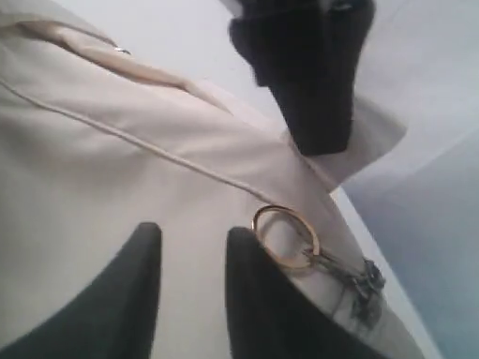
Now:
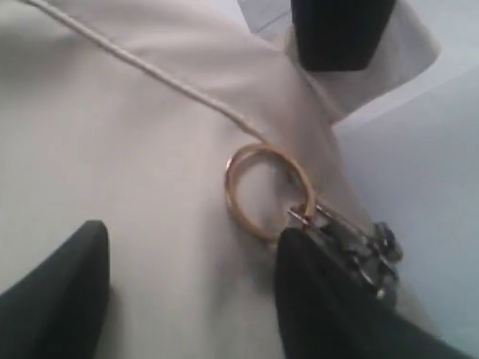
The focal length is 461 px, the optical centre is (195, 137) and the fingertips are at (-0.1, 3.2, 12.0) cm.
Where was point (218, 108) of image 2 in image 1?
[242, 187]
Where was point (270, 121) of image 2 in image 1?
[280, 194]
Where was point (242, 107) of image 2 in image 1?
[259, 185]
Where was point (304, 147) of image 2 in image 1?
[307, 210]
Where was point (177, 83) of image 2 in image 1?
[212, 173]
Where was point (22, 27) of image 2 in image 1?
[106, 150]
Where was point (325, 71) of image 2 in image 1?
[318, 155]
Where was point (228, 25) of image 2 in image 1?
[247, 129]
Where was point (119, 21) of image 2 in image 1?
[170, 137]
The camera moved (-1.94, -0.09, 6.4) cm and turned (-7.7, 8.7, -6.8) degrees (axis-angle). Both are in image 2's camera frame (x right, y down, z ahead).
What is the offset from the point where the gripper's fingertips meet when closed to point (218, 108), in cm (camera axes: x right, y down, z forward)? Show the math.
Same point in image 1: (242, 187)
Lens distortion: small
Without the rotation = (242, 187) rotated by (7.7, -8.7, 6.8) degrees = (169, 126)
Parallax in x = 169 - 218 = -49 px
Pixels from centre = 169 - 195 = -26 px
Depth = (focal length × move right - pixels from centre × move ahead) / parallax = (461 × (-1.94) - (-26) × 6.4) / (-49) = (-894.34 - (-166.4)) / (-49) = -727.94 / (-49) = 14.9 cm
Right of the camera = (x - centre x) × depth / focal length = (218 - 195) × 14.9 / 461 = 0.7 cm
Down from the camera = (y - centre y) × depth / focal length = (108 - 137) × 14.9 / 461 = -0.9 cm
Offset = (right, down, depth) - fingertips = (0.7, -0.9, 14.9) - (-0.1, 3.2, 12.0) = (0.8, -4.1, 2.9) cm
Between the fingers? no
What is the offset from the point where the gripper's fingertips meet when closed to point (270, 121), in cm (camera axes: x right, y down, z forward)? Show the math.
Same point in image 1: (280, 194)
Lens distortion: small
Without the rotation = (280, 194) rotated by (7.7, -8.7, 6.8) degrees = (205, 137)
Parallax in x = 205 - 270 = -65 px
Pixels from centre = 205 - 195 = 10 px
Depth = (focal length × move right - pixels from centre × move ahead) / parallax = (461 × (-1.94) - 10 × 6.4) / (-65) = (-894.34 - 64) / (-65) = -958.34 / (-65) = 14.7 cm
Right of the camera = (x - centre x) × depth / focal length = (270 - 195) × 14.7 / 461 = 2.4 cm
Down from the camera = (y - centre y) × depth / focal length = (121 - 137) × 14.7 / 461 = -0.5 cm
Offset = (right, down, depth) - fingertips = (2.4, -0.5, 14.7) - (-0.1, 3.2, 12.0) = (2.5, -3.7, 2.7) cm
Between the fingers? no
